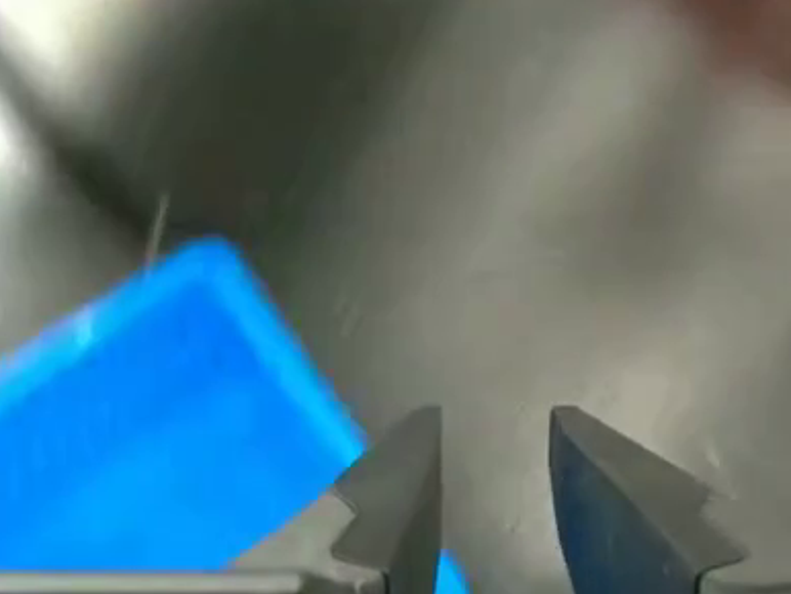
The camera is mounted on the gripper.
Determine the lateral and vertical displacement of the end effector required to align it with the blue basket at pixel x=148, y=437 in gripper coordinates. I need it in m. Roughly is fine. left 0.10 meters, down 0.05 meters
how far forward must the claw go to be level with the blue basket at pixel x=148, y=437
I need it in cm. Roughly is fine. 8 centimeters
